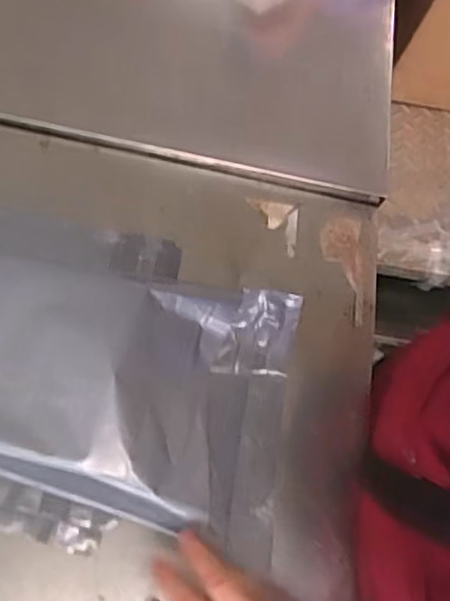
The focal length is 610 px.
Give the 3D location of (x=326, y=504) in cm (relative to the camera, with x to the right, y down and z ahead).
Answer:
(9.0, 17.5, 62.1)

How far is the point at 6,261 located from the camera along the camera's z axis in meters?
0.54

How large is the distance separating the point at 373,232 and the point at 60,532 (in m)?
0.43

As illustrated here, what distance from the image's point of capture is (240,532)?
1.912 ft

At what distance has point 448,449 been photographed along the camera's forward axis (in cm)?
46.3

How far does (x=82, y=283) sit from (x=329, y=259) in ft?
0.93

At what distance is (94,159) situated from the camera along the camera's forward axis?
2.241ft

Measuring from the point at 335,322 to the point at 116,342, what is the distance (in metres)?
0.25

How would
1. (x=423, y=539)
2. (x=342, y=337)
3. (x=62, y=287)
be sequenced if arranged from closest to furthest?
(x=423, y=539)
(x=62, y=287)
(x=342, y=337)

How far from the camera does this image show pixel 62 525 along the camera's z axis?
1.869ft

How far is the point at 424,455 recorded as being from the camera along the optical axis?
47.0 centimetres

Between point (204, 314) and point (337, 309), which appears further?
point (337, 309)

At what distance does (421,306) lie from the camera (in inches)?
62.44

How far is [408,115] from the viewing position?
112.4 cm

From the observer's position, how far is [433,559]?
457mm

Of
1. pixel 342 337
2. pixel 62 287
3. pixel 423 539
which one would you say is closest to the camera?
pixel 423 539

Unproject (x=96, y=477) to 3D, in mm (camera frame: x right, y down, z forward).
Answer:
(-101, 129, 515)

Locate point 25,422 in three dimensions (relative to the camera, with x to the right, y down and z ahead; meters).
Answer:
(-0.156, 0.088, 0.504)

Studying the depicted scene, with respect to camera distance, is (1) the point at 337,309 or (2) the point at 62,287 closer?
(2) the point at 62,287

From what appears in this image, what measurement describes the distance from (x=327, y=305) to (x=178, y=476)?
0.813 ft

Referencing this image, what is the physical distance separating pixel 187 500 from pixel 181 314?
0.14 metres

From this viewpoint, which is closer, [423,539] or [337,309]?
[423,539]

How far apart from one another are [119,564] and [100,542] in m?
0.02
